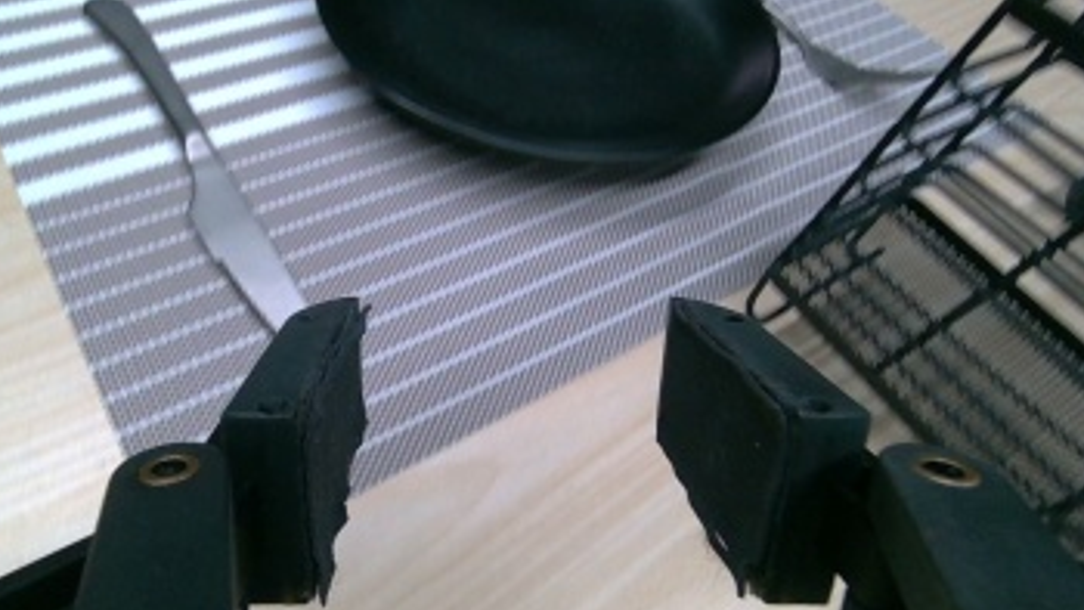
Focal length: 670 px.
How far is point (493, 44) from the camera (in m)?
0.310
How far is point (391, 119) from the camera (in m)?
0.286
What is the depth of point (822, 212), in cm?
20.6
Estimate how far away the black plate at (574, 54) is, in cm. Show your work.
Actual span ~ 19.0 cm
Edge pixels: (345, 55), (778, 55)
Apparent span = 778 - 345 = 433 px
Depth = focal length * actual span / apparent span = 670 * 19.0 / 433 = 29.4 cm
